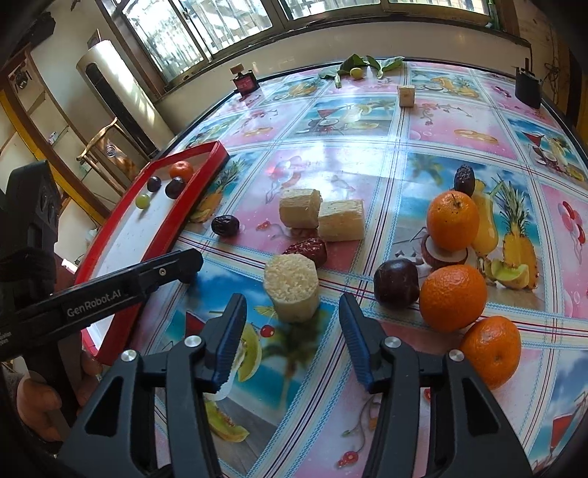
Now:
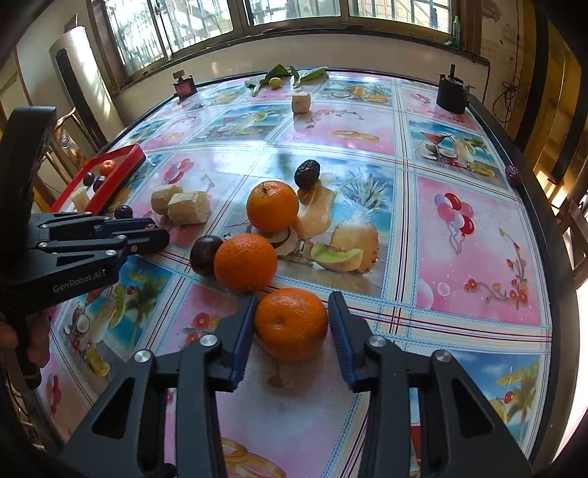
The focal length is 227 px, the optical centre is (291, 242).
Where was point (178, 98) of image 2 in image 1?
[240, 94]
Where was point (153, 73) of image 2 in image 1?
[194, 76]
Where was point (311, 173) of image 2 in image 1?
[472, 181]
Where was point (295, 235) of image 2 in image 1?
[473, 253]
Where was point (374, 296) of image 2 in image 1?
[542, 310]
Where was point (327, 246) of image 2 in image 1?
[502, 263]
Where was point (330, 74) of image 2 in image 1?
[407, 64]
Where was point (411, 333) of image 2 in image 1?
[563, 340]
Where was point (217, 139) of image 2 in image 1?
[326, 133]
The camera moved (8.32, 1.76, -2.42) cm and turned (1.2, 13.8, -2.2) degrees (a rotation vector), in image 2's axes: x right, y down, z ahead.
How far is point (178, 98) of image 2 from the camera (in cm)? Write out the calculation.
Match in image 1: (240, 94)
Lens distortion: too large to triangulate
Depth ~ 48.9 cm
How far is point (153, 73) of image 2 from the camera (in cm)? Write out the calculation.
Match in image 1: (194, 76)
Lens distortion: too large to triangulate
Depth ~ 106.8 cm
